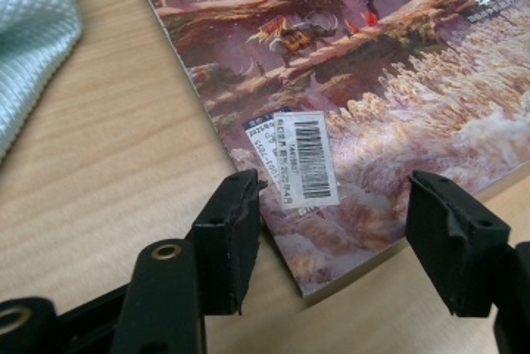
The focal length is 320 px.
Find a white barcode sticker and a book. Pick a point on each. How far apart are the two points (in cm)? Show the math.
White barcode sticker: pixel (308, 188), depth ≈ 9.8 cm
Book: pixel (358, 92), depth ≈ 12.2 cm
Gap across the image ≈ 4.1 cm
Depth gap = 12.2 − 9.8 = 2.4 cm
Distance = √(gap across the image² + depth gap²) = √(4.1² + 2.4²) = 4.8 cm
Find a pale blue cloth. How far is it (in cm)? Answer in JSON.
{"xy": [36, 25], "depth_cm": 13.1}
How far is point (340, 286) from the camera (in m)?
0.093
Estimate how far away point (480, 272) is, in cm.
6.8
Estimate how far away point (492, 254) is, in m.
0.067
